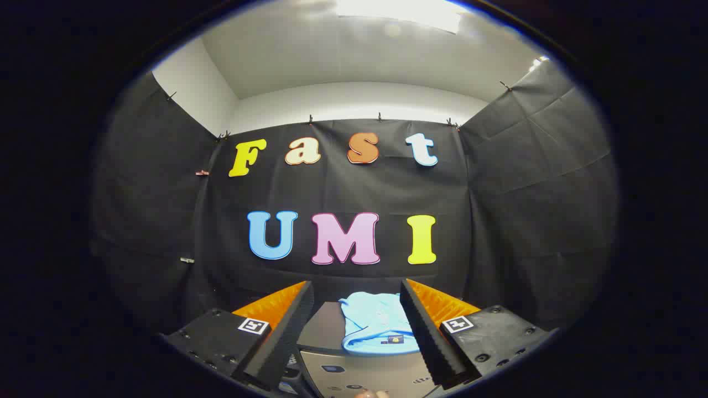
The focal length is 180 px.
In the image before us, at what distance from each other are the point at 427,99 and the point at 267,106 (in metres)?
1.960

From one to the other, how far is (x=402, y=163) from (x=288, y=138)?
0.792 m

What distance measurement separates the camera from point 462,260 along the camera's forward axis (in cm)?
86.9

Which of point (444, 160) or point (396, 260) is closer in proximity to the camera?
point (396, 260)

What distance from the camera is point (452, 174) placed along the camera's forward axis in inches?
40.55

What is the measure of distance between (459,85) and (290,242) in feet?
9.335

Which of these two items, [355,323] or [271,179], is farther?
[271,179]

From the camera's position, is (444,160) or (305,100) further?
(305,100)

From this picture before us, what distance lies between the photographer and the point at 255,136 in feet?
3.697

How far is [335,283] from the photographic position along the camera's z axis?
0.830 m

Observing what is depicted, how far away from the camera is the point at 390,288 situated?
2.687 ft

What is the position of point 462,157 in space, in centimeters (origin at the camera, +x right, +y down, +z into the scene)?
(71.9, -38.6, 106.6)

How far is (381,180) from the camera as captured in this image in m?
1.009

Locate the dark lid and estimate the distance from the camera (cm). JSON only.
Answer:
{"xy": [324, 332], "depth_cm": 31.5}

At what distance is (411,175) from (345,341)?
3.209ft

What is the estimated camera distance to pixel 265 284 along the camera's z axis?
2.669 ft

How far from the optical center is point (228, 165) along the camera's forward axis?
1.047m

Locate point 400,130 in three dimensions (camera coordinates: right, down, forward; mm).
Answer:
(292, -597, 1123)
